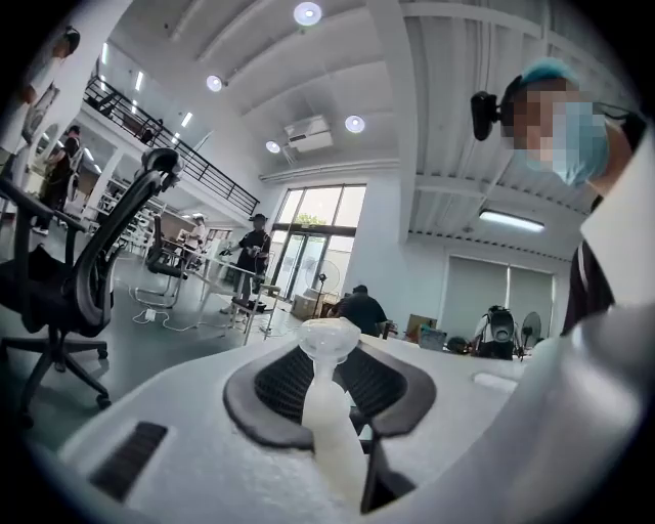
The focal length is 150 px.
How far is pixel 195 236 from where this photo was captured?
128.15 inches

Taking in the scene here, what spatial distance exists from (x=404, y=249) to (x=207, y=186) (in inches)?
249.31

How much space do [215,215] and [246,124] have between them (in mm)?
3793

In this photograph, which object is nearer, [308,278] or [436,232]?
[436,232]

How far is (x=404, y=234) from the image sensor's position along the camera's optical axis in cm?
319.1

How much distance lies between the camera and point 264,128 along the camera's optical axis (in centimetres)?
460.9

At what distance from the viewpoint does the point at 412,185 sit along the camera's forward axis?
5.890 feet

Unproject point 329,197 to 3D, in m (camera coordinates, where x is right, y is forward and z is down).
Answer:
(0.074, 5.255, -2.207)

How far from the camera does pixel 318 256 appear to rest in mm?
4741

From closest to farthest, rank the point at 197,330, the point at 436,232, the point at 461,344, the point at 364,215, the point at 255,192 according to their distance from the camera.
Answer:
the point at 197,330 → the point at 461,344 → the point at 436,232 → the point at 364,215 → the point at 255,192

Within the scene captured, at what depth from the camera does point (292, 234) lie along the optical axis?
543.5cm

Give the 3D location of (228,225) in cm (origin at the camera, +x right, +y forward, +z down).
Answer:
(-419.3, 591.2, -144.1)

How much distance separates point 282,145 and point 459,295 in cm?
702.1

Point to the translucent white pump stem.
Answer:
(329, 352)

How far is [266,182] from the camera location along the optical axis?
6269mm

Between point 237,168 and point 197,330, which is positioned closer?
point 197,330

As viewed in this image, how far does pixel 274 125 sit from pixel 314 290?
234.82 inches

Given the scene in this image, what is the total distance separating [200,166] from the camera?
3.864m
